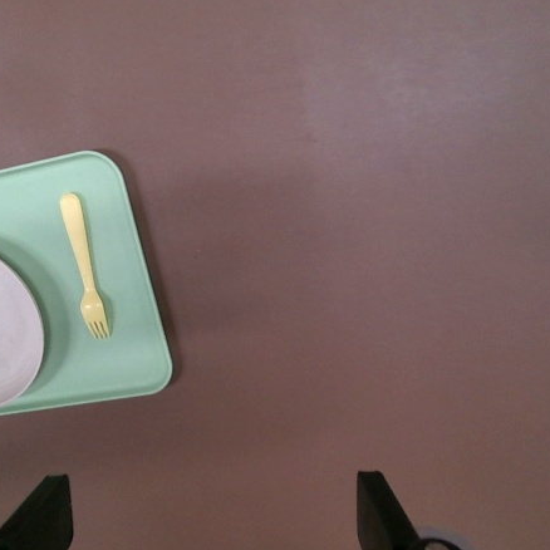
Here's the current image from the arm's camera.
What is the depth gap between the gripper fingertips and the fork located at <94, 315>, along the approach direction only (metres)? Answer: 0.363 m
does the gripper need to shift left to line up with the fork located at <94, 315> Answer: Yes
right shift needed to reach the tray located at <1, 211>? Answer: No
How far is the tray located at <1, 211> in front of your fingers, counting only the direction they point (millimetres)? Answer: 355 mm
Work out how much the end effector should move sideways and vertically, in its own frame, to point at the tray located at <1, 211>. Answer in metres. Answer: Left 0.240 m; up 0.114 m
